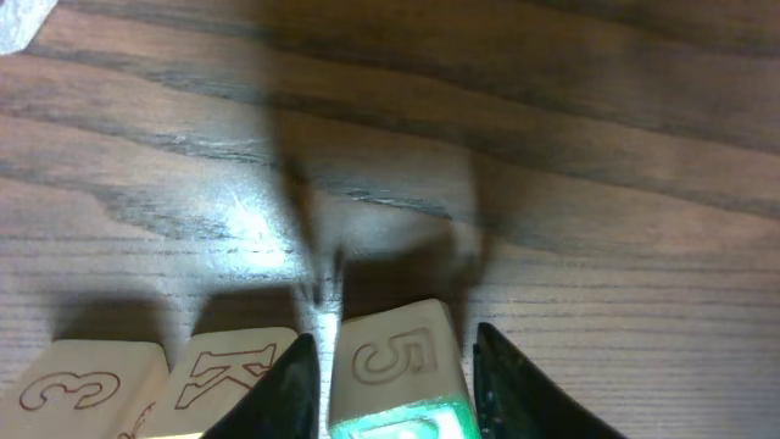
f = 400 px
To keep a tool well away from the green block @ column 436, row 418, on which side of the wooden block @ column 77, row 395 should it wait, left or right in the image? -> left
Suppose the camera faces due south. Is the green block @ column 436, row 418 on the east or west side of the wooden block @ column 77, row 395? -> west
